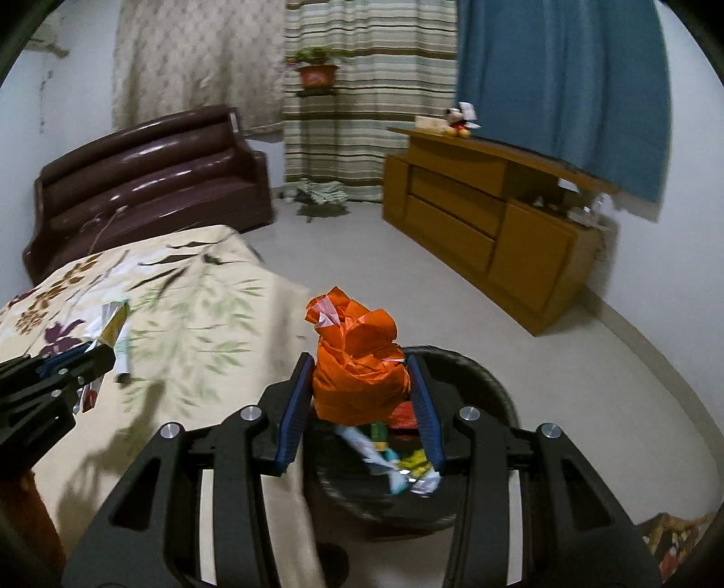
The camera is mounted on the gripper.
Tell me the width of the orange bag located at column 360, row 380 in the real world. Answer in cm. Reply in plain English.
My estimate is 3.4 cm.

Which is closer: the dark round trash bin located at column 335, row 464, the orange bag located at column 360, row 380? Reply in plain English.
The orange bag sits closer.

Judging from the image, how far is the orange bag located at column 360, row 380 from the dark round trash bin located at column 335, row 464 (cm)? Reply in plain English.
25.0 cm or so.

